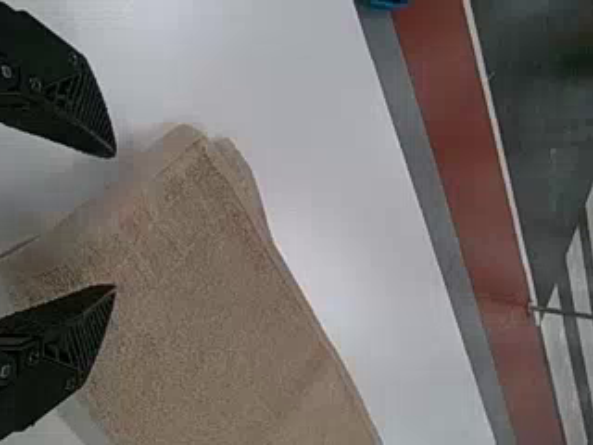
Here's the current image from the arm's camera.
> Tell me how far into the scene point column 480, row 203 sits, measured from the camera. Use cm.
266.8 cm or so.
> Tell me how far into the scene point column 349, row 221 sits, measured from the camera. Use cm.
38.7 cm or so.
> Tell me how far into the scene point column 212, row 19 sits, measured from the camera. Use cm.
27.6 cm or so.
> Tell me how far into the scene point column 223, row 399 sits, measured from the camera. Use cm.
27.8 cm or so.
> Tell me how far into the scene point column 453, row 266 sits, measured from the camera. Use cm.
239.6 cm or so.
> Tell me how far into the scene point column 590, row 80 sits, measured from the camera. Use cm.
480.9 cm or so.
